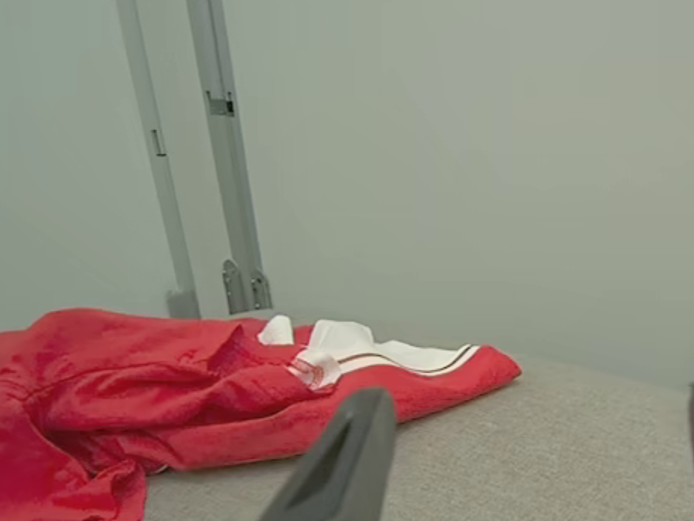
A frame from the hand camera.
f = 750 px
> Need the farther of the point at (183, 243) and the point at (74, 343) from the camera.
point at (183, 243)
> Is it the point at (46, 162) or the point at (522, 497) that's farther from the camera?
point at (46, 162)
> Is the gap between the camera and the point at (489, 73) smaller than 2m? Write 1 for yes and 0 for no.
1
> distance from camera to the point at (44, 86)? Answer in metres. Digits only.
0.976
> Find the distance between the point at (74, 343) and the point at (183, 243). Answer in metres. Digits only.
0.716
